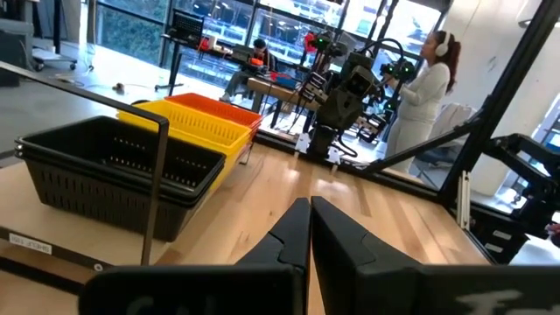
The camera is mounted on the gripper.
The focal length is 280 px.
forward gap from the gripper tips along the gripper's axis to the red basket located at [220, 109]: 40 cm
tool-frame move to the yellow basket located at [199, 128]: left 14 cm, then down 5 cm, then forward 34 cm
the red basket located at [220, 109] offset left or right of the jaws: left 12 cm
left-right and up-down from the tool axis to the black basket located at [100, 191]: left 17 cm, then down 5 cm
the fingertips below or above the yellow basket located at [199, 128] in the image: below
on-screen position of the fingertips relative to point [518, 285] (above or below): above
